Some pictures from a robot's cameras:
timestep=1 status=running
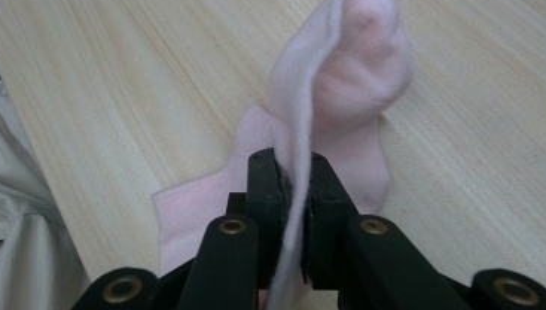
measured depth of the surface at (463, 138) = 126 mm
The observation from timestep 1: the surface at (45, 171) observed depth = 140 mm
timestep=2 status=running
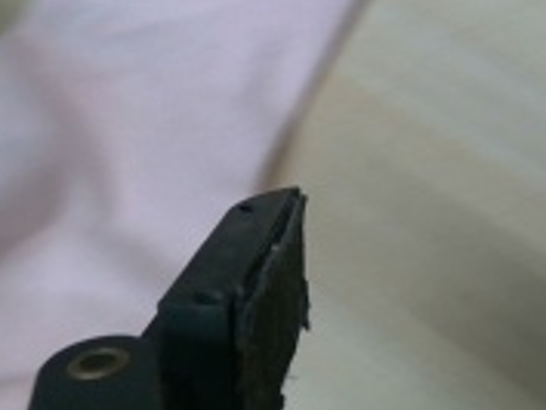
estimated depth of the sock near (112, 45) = 184 mm
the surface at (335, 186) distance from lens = 153 mm
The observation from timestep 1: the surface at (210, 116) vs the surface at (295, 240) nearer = the surface at (295, 240)
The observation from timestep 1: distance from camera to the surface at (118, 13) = 160 mm
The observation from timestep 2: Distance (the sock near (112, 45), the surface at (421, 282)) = 102 mm
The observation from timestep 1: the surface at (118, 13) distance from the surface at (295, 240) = 150 mm
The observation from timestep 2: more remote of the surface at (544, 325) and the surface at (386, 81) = the surface at (386, 81)
